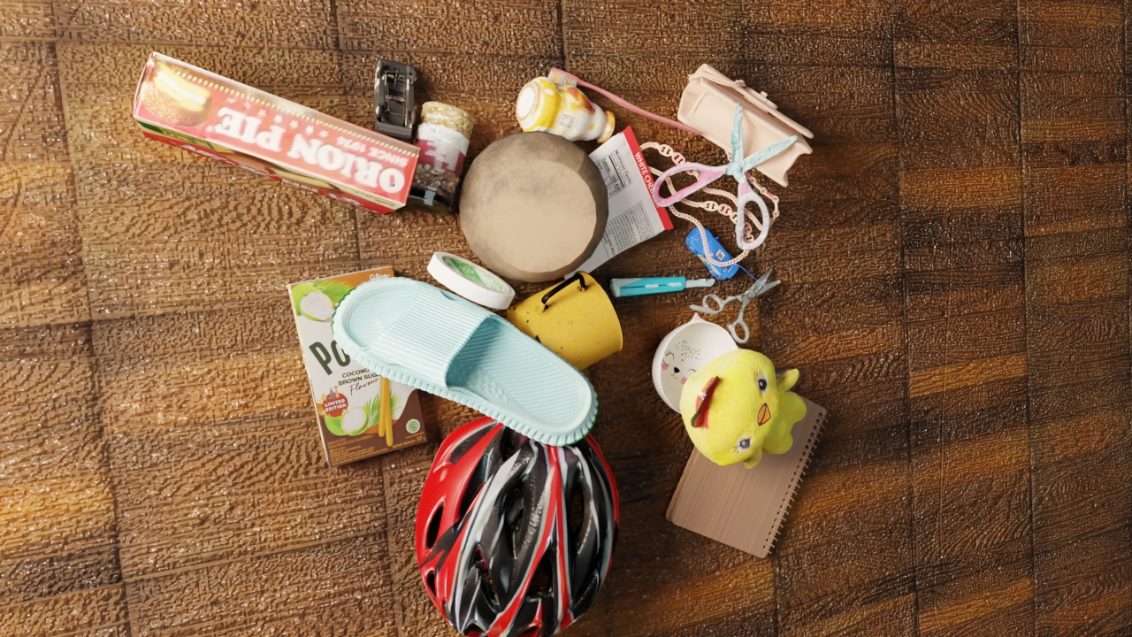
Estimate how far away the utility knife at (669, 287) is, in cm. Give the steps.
Edge pixels: (610, 288), (713, 284)
Actual size across the view ≈ 12.5 cm
Size in the image = √((713 − 610)² + (288 − 284)²) = 103 px
Focal length ≈ 810 px
Distance from the camera = focal length × actual size / size in the image = 810 × 12.5 / 103 = 98.3 cm
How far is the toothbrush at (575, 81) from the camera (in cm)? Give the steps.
Edge pixels: (549, 71), (701, 136)
Actual size across the view ≈ 18.4 cm
Size in the image = √((701 − 549)² + (136 − 71)²) = 165 px
Distance from the camera = focal length × actual size / size in the image = 810 × 18.4 / 165 = 90.3 cm
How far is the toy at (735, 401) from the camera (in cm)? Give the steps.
Edge pixels: (679, 408), (807, 408)
Actual size across the view ≈ 14.6 cm
Size in the image = 807 − 679 = 128 px
Distance from the camera = focal length × actual size / size in the image = 810 × 14.6 / 128 = 92.4 cm
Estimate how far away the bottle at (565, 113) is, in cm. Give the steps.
Edge pixels: (516, 100), (615, 121)
Actual size across the view ≈ 11.1 cm
Size in the image = √((615 − 516)² + (121 − 100)²) = 101 px
Distance from the camera = focal length × actual size / size in the image = 810 × 11.1 / 101 = 89.0 cm
